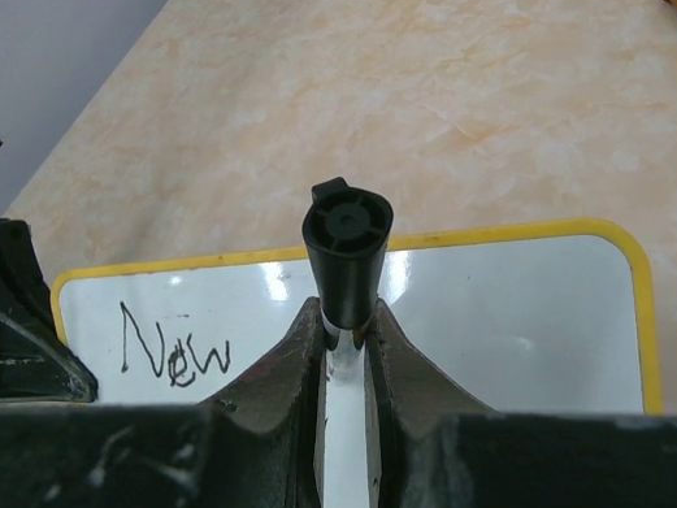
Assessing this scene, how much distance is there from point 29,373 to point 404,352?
0.275 m

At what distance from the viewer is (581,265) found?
173 millimetres

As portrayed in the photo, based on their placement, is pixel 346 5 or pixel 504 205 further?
pixel 346 5

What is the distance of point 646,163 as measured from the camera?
0.328 m

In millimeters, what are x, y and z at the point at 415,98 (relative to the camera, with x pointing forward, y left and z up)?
(450, -69, 140)

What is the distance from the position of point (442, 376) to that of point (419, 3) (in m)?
0.508

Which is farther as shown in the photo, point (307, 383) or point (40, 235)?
point (40, 235)

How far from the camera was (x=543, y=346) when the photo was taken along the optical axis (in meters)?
0.182

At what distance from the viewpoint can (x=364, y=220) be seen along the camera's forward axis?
0.077 metres

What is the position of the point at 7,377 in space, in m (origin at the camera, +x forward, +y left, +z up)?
(0.302, 0.191, -0.071)

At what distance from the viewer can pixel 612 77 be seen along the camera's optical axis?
0.371 meters

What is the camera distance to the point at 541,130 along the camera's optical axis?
376 mm

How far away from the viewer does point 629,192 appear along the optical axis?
12.76 inches

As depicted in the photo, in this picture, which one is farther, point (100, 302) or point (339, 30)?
point (339, 30)

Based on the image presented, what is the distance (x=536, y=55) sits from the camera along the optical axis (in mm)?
413

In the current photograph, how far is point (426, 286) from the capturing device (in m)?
0.199

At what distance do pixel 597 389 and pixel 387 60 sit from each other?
1.297 feet

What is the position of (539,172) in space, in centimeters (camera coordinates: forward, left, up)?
(36.1, -14.6, 6.0)

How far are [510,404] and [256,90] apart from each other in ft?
1.527

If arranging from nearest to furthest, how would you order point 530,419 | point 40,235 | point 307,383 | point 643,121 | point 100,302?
1. point 530,419
2. point 307,383
3. point 100,302
4. point 643,121
5. point 40,235

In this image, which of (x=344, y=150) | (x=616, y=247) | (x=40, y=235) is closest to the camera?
(x=616, y=247)

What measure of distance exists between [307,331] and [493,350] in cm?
9.9

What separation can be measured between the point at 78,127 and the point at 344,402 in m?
0.636
